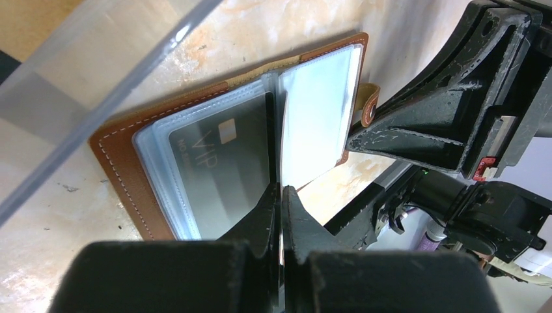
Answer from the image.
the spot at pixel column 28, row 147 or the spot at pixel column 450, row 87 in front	the spot at pixel column 28, row 147
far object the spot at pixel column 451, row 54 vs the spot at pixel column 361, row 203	the spot at pixel column 361, row 203
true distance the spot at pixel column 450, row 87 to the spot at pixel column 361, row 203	20.1 centimetres
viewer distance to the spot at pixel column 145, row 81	10.4 centimetres
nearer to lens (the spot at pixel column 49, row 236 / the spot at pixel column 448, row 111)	the spot at pixel column 49, row 236
